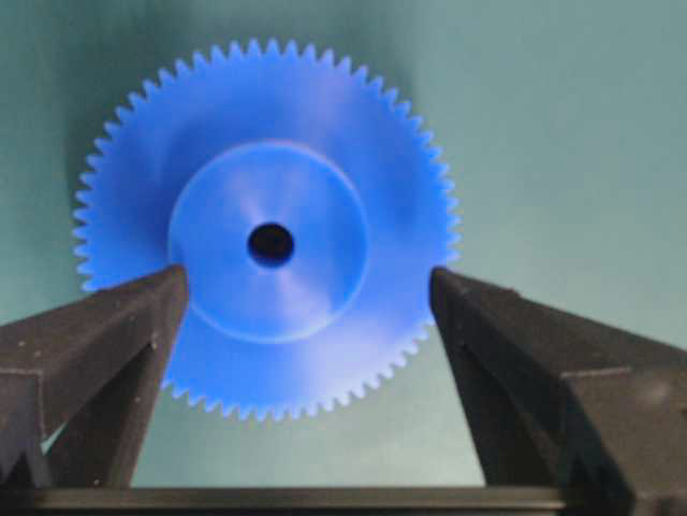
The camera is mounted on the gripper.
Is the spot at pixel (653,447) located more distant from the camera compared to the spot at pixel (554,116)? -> No
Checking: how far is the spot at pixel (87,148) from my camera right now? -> 0.184 metres
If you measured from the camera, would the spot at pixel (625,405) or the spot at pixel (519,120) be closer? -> The spot at pixel (625,405)
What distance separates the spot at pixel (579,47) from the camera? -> 0.184 metres
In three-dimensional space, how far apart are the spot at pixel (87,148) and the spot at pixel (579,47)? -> 0.135 metres
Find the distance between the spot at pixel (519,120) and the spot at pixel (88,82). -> 0.116 metres
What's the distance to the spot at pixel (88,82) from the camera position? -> 0.181 metres
